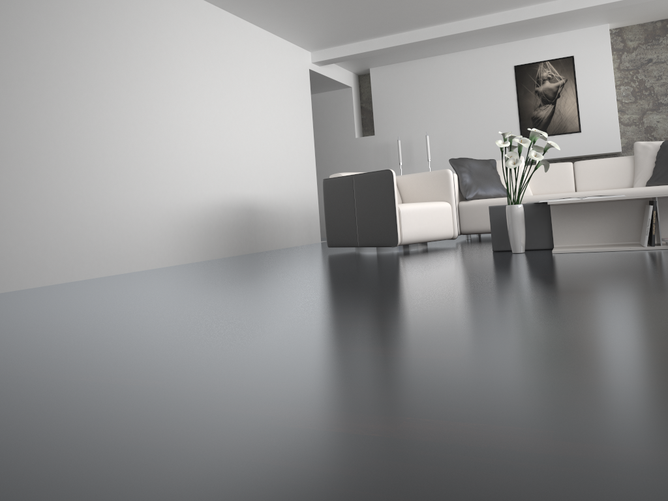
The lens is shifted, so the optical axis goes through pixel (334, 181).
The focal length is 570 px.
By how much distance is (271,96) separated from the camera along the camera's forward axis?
6.56 metres

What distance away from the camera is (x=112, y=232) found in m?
4.30

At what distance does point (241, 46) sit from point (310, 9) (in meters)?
0.83

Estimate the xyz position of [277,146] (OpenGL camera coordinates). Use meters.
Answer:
(-0.65, 0.40, -6.59)

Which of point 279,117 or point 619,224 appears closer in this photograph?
point 619,224

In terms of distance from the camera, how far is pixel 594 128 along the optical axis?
7302mm

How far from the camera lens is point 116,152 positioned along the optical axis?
4.40 metres

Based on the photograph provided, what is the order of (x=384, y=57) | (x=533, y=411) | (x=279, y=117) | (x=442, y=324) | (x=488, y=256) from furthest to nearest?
(x=384, y=57), (x=279, y=117), (x=488, y=256), (x=442, y=324), (x=533, y=411)

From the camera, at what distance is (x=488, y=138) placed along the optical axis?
7872mm

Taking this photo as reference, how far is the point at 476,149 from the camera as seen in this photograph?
7.94 m

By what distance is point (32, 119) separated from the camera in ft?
12.4

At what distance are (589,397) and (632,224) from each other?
3.03 metres

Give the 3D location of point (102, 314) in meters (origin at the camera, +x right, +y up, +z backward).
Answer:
(-0.92, -0.52, -2.27)

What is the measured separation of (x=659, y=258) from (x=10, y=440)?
2.88m

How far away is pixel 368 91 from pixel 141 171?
4.98 meters

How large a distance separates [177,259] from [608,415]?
4435mm

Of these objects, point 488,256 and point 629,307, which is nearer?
point 629,307

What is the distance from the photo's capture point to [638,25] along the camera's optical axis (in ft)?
24.2

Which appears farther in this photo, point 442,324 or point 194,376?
point 442,324

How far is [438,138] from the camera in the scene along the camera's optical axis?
322 inches

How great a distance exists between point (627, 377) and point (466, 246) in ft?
12.0

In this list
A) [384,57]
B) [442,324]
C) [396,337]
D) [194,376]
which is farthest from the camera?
[384,57]

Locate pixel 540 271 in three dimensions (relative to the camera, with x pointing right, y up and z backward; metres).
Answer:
(0.96, -0.41, -2.66)
